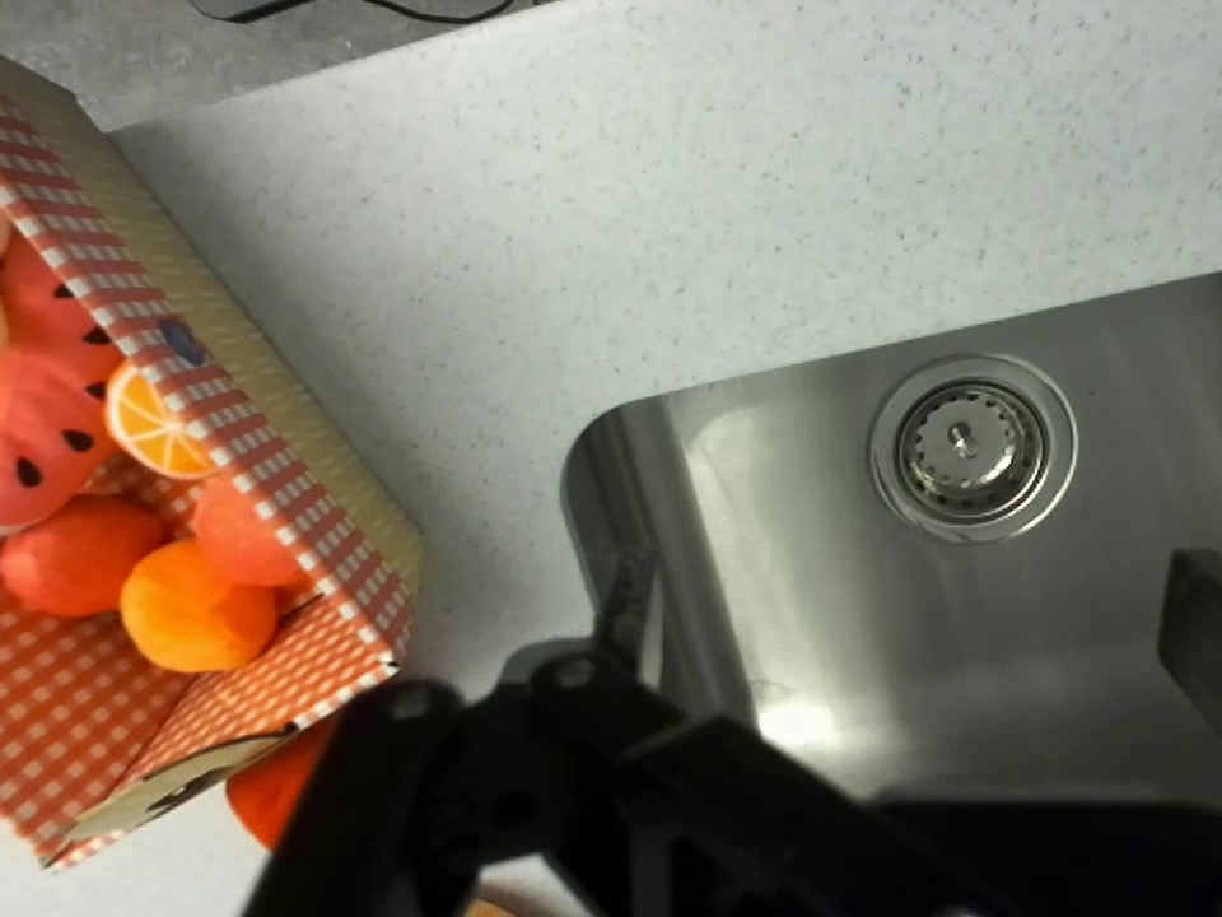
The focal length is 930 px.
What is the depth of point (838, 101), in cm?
34.0
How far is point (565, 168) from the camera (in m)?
0.356
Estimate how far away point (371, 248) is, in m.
0.372
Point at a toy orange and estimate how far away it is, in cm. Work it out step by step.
Position in the image: (199, 619)
Edge pixels: (130, 573), (256, 654)
Span in pixels = √((256 − 130)² + (654 − 573)²) = 150 px
True span ≈ 5.9 cm
Depth = focal length × true span / span in pixels = 930 × 5.9 / 150 = 36.6 cm
